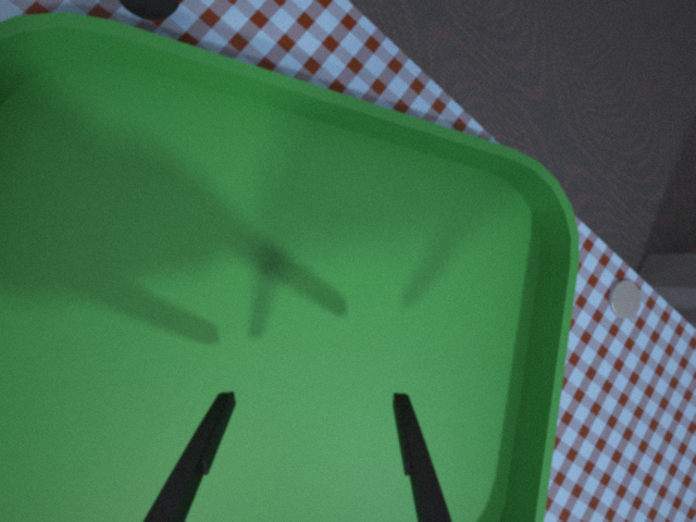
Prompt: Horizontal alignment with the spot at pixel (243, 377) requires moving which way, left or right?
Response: Left

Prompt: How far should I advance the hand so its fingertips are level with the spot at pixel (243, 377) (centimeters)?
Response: 2.2 cm

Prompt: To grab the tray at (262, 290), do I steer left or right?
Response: Left

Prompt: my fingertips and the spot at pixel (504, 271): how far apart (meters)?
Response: 0.130 m

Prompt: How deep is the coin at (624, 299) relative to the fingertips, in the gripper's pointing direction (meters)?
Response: 0.084 m

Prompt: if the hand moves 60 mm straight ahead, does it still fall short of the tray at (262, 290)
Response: No

